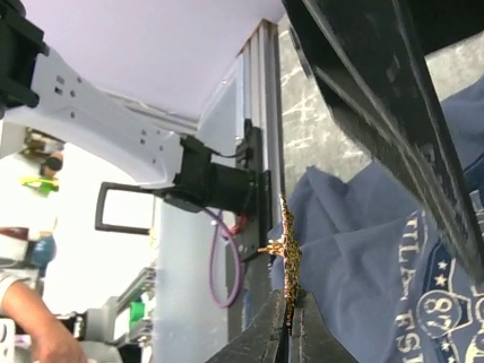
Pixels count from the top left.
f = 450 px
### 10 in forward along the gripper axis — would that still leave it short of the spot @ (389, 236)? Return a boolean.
False

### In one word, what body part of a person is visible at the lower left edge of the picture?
Arm

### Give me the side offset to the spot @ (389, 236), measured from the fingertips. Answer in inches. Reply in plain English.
About 2.9 in right.

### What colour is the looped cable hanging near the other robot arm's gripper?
The looped cable is purple.

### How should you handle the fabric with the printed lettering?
Pinch a fold and lift gently.

